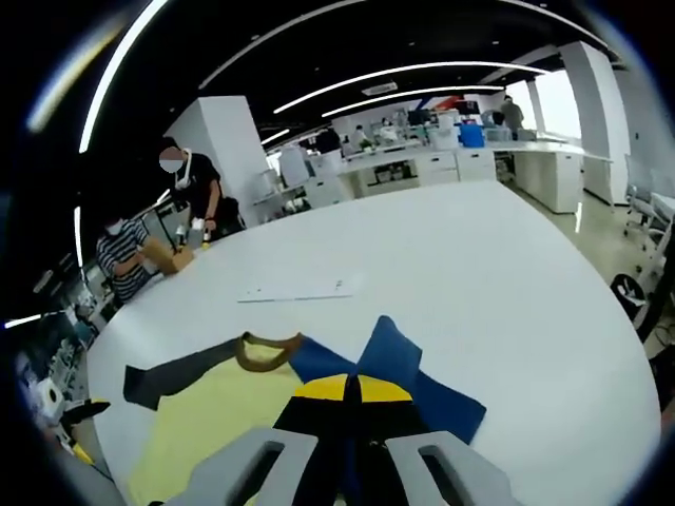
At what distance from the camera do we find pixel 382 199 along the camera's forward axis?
0.797 metres

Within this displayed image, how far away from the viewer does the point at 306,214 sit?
37.34 inches

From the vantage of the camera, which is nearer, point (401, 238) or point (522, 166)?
point (401, 238)

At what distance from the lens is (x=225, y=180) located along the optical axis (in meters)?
2.210

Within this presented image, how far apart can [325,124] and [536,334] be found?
7.201m

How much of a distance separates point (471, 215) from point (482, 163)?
5.704 feet

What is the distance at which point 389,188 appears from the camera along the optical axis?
403.3cm

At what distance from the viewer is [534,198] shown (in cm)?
206.7

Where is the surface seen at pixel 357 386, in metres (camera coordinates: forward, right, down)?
(0.097, 0.004, 0.055)

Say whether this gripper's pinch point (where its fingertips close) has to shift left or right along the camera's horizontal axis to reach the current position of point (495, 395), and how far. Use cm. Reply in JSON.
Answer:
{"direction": "right", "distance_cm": 13.4}

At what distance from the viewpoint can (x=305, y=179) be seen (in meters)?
2.227

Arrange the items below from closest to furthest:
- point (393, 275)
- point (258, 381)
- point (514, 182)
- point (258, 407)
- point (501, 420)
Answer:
point (501, 420), point (258, 407), point (258, 381), point (393, 275), point (514, 182)

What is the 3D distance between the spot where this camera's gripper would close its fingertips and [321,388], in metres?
0.043

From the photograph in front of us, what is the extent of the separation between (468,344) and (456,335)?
0.021m

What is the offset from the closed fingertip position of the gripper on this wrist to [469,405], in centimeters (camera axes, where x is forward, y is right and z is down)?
(3.1, 10.1, 6.8)

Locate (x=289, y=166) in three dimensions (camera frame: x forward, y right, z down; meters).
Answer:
(2.152, -0.637, -1.144)

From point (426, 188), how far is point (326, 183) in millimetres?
1580

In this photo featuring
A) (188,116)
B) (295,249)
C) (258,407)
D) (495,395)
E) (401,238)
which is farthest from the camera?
(188,116)

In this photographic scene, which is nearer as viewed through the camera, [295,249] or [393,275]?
[393,275]

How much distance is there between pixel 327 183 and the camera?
215.5 cm

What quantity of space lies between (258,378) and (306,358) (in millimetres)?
77

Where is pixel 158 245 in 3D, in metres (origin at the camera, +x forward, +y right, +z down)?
(0.903, -1.055, -0.152)

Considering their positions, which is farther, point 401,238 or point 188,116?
point 188,116

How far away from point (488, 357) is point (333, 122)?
23.291ft

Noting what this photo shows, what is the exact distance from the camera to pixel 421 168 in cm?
186.4

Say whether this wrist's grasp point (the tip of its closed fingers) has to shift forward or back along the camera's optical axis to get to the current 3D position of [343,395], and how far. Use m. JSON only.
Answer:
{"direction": "back", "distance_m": 0.042}

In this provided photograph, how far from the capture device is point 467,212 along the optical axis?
51.4 cm
